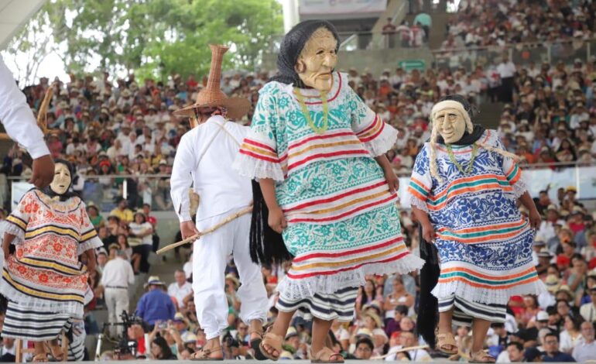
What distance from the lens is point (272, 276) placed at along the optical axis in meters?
14.2

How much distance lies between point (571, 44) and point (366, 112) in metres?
16.3

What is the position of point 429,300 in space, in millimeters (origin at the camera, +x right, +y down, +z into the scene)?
(979, 882, 7832)

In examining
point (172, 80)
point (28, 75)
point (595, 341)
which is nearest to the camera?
point (595, 341)

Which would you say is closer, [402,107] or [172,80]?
[402,107]

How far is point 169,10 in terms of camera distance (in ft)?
153

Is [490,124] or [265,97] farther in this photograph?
[490,124]

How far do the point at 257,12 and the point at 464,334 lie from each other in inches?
1470

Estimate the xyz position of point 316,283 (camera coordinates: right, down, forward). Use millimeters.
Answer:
(113, 603, 6297)

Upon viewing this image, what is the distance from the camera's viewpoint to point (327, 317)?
643 centimetres

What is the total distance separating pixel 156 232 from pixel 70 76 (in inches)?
377

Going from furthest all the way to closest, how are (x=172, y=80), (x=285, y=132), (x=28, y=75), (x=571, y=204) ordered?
(x=28, y=75), (x=172, y=80), (x=571, y=204), (x=285, y=132)

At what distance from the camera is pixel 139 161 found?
1841cm

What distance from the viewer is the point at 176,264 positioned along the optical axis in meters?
15.8

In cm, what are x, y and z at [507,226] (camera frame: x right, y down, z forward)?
(146, 31, 736)

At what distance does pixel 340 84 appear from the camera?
6.68m

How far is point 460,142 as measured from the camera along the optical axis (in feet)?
24.6

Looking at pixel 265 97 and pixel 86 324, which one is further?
pixel 86 324

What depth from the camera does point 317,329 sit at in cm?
655

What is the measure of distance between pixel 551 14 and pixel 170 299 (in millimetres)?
15318

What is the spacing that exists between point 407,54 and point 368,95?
4.29 m

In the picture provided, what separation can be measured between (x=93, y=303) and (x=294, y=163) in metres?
8.41

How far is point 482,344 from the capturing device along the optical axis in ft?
24.4
